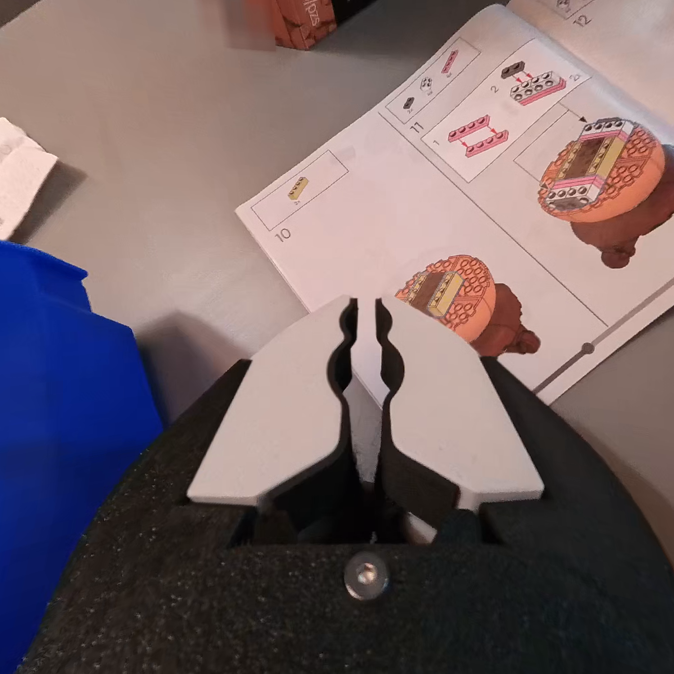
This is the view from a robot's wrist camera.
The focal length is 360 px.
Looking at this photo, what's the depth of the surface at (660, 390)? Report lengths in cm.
14.1

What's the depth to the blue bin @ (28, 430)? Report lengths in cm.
11.7

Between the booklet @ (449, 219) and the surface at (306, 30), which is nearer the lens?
booklet @ (449, 219)

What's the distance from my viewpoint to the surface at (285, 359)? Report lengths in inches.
3.8

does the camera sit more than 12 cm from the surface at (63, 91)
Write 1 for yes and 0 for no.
1

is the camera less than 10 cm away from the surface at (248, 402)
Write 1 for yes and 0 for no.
1

